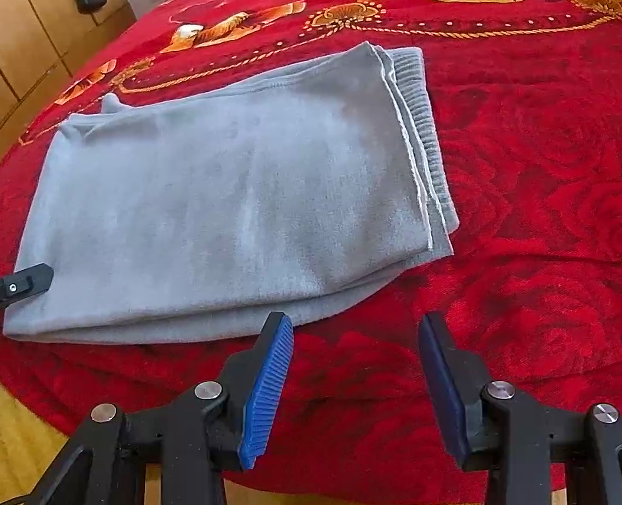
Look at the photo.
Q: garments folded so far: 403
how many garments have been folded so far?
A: 403 garments
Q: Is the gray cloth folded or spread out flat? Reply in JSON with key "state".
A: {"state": "folded"}
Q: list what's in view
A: A gray fabric item, a red patterned cover with gold details, black gripper jaws with blue pads, another black gripper tip at the left, and some wooden surfaces.
Q: what's the real distance point 469,461 to the gray pants located at 238,198
A rough figure will do. Say it as you would aloud.
A: fifteen centimetres
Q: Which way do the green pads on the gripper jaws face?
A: The pads are blue, not green, and they face inward toward each other.
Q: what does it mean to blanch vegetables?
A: Boil briefly, then cool in ice water
Q: Is it the gray pants located at 238,198 or point 197,121 that's closer to the camera?
A: the gray pants located at 238,198
